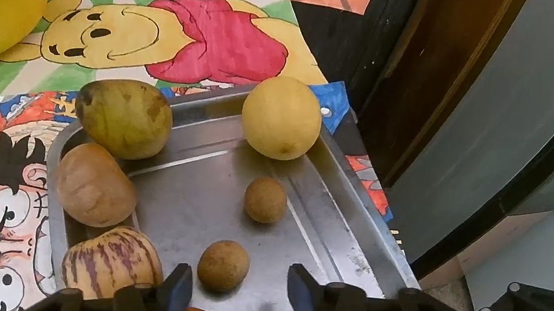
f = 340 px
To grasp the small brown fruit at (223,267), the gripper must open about 1.2 inches.
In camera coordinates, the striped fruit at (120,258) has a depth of 5.4 inches.
